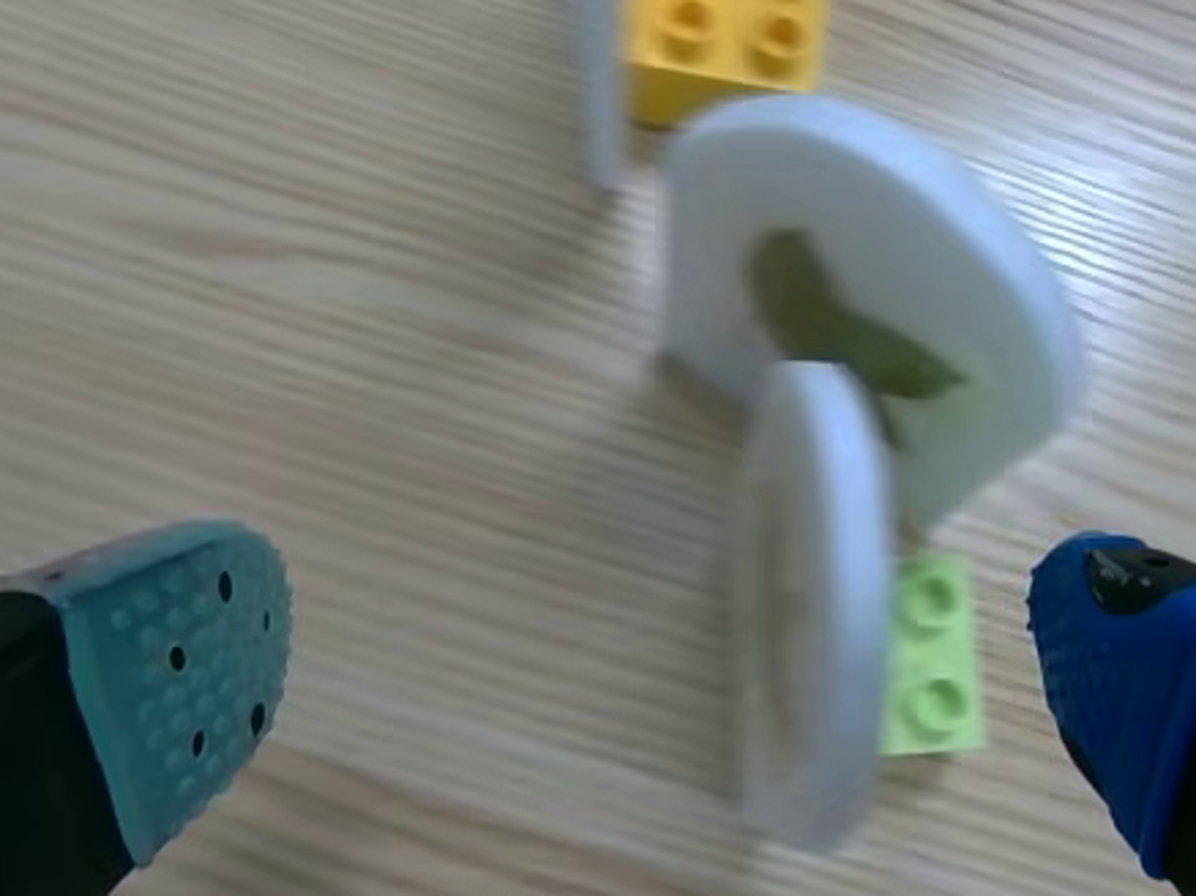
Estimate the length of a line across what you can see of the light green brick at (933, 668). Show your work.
True span ≈ 3.3 cm
Endpoints: (933, 553), (933, 752)
Apparent span = 752 - 553 = 199 px
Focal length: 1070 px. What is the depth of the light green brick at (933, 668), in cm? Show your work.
Distance from the camera = focal length * true span / apparent span = 1070 * 3.3 / 199 = 17.7 cm
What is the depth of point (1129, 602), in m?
0.105
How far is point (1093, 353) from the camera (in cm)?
20.8
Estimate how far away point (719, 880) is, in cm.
18.6
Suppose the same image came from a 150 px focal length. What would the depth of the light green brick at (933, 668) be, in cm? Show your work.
Distance from the camera = focal length * true span / apparent span = 150 * 3.3 / 199 = 2.5 cm
